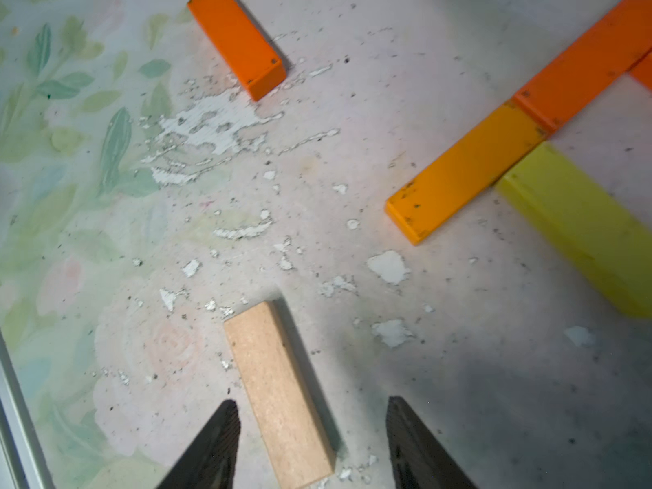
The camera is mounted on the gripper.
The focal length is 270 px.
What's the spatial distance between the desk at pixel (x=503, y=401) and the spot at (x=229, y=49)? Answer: Roughly 10.3 inches in a straight line.
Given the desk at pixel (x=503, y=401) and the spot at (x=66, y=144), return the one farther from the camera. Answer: The farther one is the spot at (x=66, y=144).
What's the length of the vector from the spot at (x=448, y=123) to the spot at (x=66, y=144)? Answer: Best guess: 11.3 inches.
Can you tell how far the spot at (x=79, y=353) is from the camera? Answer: Roughly 6.8 inches from the viewpoint.
